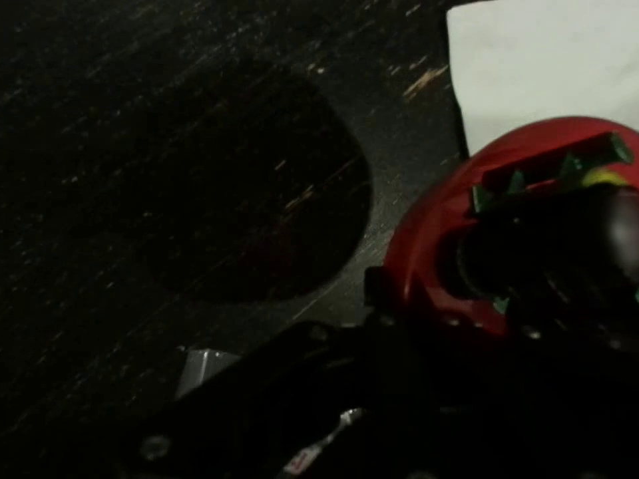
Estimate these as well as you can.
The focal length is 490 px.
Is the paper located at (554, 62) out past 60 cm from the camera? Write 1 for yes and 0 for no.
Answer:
0
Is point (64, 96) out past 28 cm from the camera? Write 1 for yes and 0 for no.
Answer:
0
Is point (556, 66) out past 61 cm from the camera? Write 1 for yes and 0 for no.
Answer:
0
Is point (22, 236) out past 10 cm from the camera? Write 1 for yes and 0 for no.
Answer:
1
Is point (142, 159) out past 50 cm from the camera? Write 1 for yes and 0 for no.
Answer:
0
